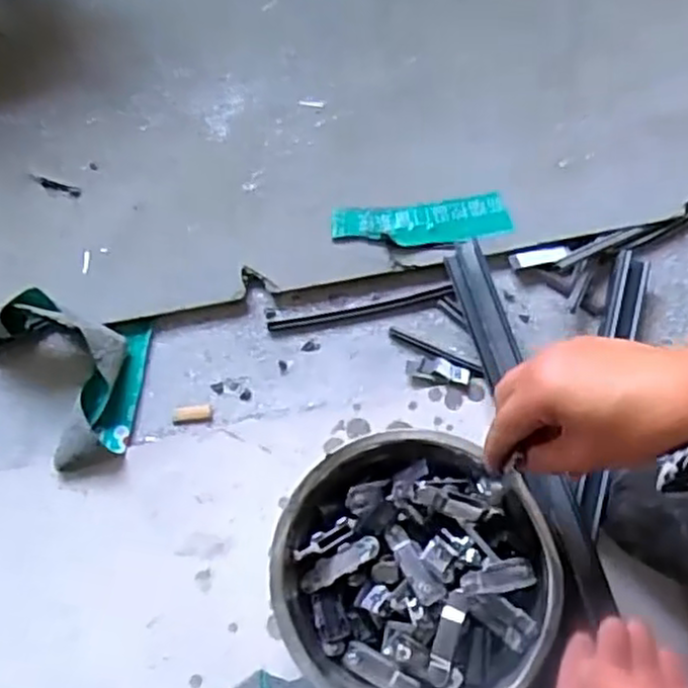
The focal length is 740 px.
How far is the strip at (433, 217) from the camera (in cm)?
60.4
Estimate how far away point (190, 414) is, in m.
0.558
